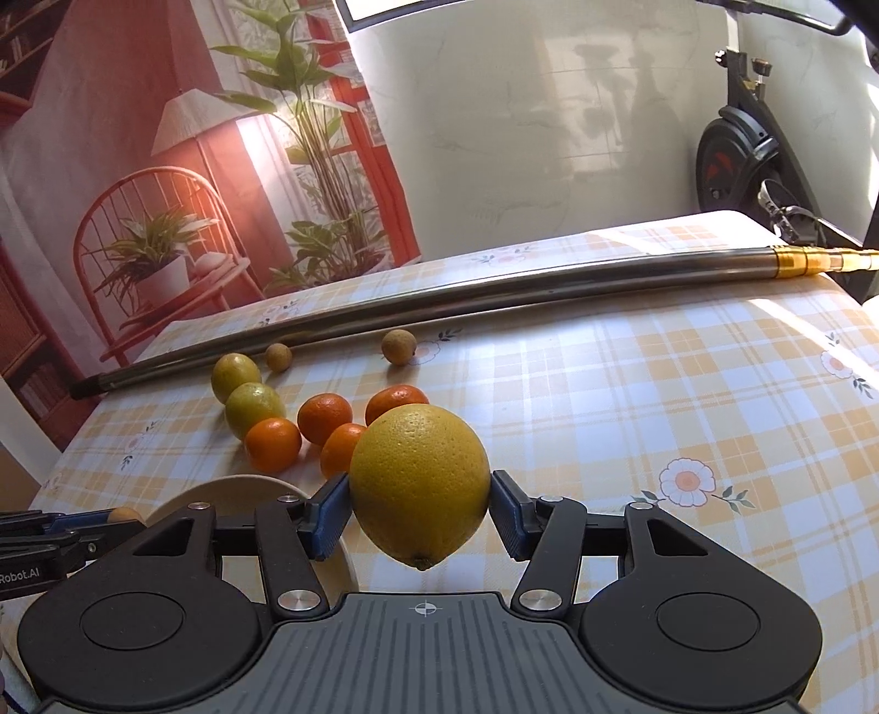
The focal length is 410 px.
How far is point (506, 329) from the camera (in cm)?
31.7
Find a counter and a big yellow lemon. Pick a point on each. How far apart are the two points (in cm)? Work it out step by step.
Counter: at (632, 417), depth ≈ 21.5 cm
Big yellow lemon: at (420, 483), depth ≈ 11.6 cm
Offset across the image ≈ 12.3 cm
Depth offset = 21.5 - 11.6 = 9.9 cm
Straight-line distance = √(offset across the image² + depth offset²) = √(12.3² + 9.9²) = 15.8 cm
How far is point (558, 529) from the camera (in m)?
0.082
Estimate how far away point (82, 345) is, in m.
0.751
